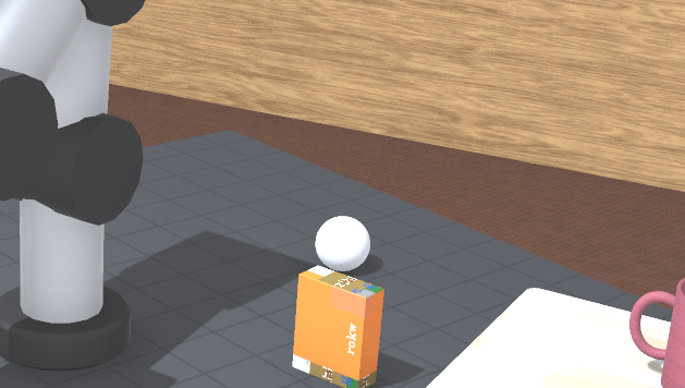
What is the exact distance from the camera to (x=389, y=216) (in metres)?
1.623

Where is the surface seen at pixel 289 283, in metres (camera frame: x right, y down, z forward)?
(-0.054, 0.090, 1.422)

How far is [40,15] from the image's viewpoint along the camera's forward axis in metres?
1.069

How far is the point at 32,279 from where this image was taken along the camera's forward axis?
3.976 ft

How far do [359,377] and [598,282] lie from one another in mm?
380

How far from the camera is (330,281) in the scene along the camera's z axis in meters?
1.209

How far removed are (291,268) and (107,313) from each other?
0.265 meters

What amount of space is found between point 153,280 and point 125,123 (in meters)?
0.261

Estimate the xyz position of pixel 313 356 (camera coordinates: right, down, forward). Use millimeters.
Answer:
(-26, 142, 1233)

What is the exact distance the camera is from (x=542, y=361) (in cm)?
130.0

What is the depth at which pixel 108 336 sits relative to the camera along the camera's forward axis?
4.004 feet

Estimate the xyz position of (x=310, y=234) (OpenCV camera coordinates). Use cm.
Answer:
(-3.5, 4.5, 155.1)

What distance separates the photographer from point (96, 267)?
1.225 metres

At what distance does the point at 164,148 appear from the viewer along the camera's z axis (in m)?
1.788

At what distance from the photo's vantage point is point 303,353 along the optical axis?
123.9 cm
